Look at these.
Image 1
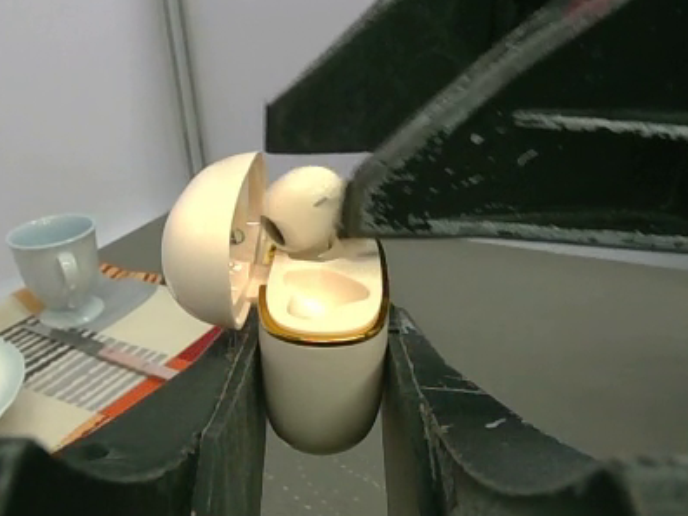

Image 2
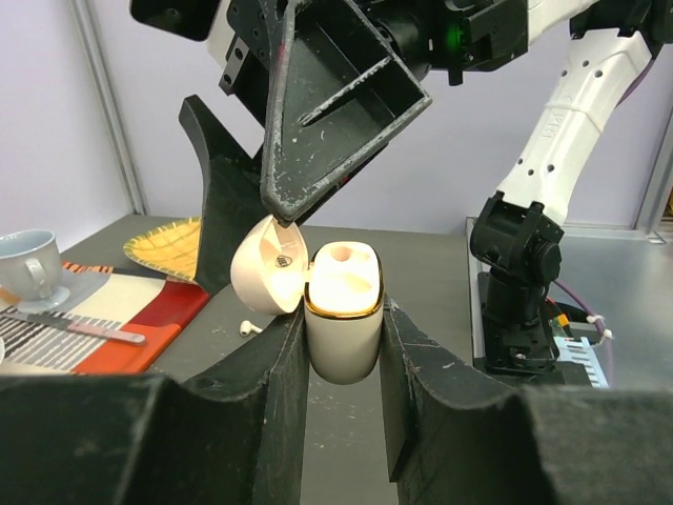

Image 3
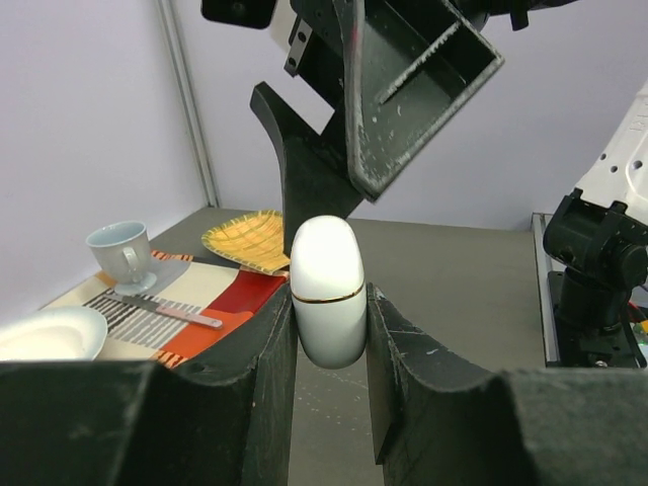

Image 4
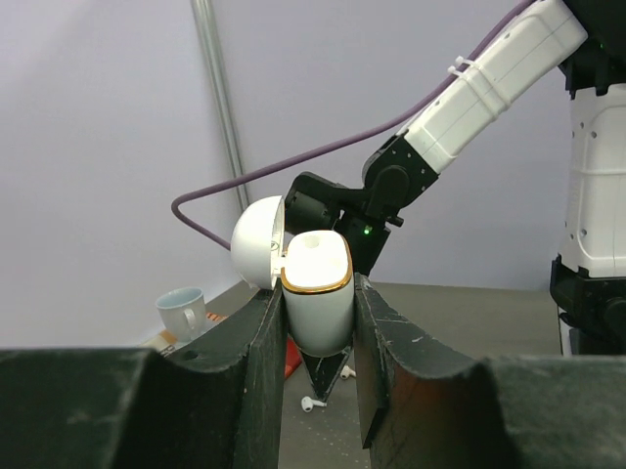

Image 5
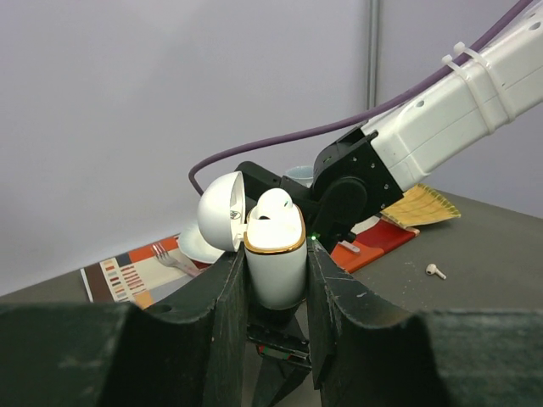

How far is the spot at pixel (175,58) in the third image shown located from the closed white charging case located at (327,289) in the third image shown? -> 0.892 m
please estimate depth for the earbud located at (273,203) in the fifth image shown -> 0.133 m
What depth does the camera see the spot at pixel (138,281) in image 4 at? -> 0.775 m
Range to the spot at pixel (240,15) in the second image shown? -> 0.195 m
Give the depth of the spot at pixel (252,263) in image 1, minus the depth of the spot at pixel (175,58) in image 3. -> -0.698 m
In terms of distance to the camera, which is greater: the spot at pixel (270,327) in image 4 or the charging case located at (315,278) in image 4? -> the charging case located at (315,278) in image 4
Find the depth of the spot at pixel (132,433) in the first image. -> 0.081 m
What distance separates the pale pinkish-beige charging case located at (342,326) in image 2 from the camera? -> 0.110 m
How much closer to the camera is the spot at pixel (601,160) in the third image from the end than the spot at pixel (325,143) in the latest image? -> 0.563 m
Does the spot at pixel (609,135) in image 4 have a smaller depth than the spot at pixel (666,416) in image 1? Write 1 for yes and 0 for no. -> 1
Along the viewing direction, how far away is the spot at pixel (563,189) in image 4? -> 0.683 m
